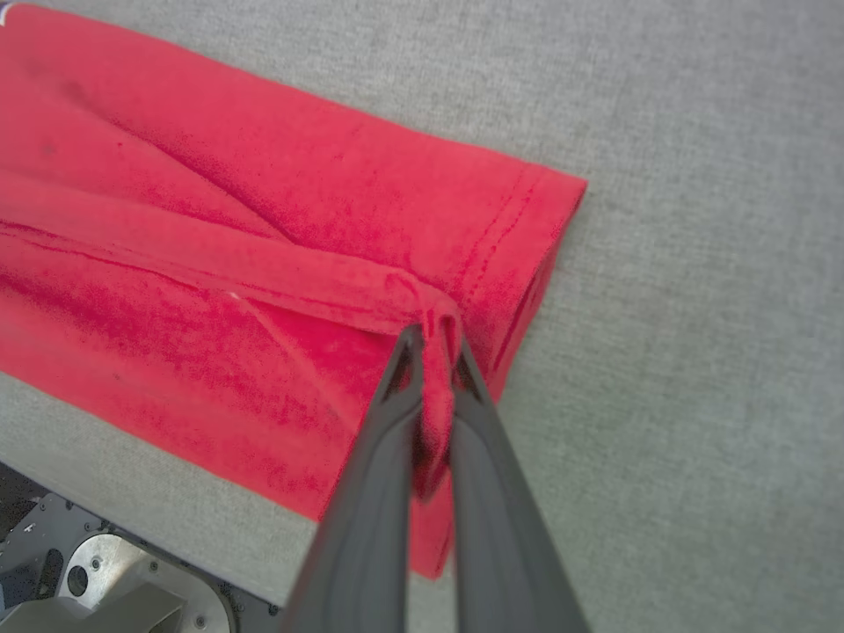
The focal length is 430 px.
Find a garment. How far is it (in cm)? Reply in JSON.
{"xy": [175, 255], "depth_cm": 14.3}
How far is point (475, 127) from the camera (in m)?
0.14
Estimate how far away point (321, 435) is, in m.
0.14
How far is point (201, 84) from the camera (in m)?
0.15
